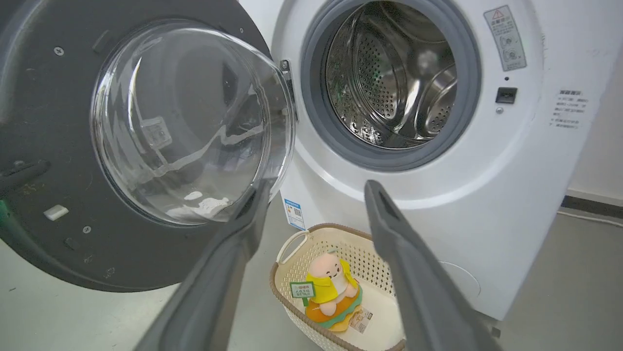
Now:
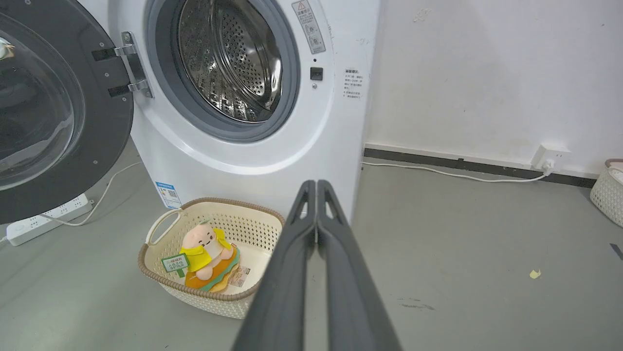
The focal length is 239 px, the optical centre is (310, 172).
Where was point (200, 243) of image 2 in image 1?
[328, 274]
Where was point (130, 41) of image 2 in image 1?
[287, 68]
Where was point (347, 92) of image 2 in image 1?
[557, 120]
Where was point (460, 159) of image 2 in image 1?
out of view
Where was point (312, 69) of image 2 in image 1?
[501, 90]
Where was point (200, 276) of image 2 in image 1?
[323, 310]
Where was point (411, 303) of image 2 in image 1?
out of view
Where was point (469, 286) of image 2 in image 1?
out of view
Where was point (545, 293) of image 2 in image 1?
out of view
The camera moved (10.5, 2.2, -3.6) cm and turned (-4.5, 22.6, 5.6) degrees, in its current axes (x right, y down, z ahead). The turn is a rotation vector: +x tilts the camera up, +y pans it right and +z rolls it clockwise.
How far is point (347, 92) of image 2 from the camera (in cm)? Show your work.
In image 1: (557, 120)
Lens distortion: too large to triangulate
Depth by eye ≈ 40.9 cm
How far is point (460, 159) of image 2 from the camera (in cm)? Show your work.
In image 1: out of view, so can't triangulate
Depth by eye ≈ 96.3 cm
